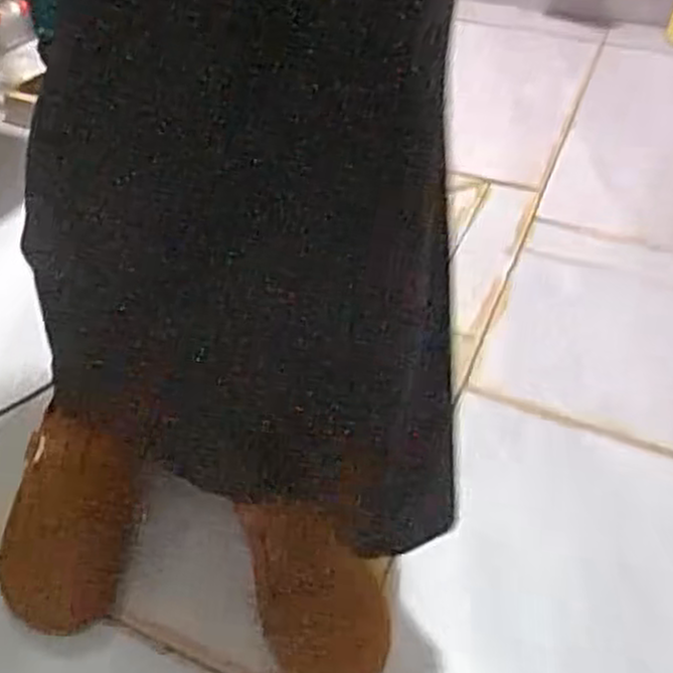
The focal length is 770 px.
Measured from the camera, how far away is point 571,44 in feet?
5.428

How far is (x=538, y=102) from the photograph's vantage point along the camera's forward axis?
1.690 m

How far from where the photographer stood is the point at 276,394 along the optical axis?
49.0cm

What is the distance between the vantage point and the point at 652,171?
5.153ft

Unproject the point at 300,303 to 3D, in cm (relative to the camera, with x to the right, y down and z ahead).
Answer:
(-2.3, -2.1, 45.9)

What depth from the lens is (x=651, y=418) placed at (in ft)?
4.122

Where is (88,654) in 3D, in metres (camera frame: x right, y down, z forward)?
(-0.196, 0.246, 0.603)

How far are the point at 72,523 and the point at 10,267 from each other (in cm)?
45.5

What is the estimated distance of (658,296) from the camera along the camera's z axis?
1.408 meters

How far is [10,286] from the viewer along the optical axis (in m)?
0.934

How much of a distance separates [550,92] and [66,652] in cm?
147.8

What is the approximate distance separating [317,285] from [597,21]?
1.462m

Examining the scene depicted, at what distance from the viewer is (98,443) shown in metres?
0.635

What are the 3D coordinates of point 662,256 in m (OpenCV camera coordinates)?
(0.578, -0.150, 1.463)

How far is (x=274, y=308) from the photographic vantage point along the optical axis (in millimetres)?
466
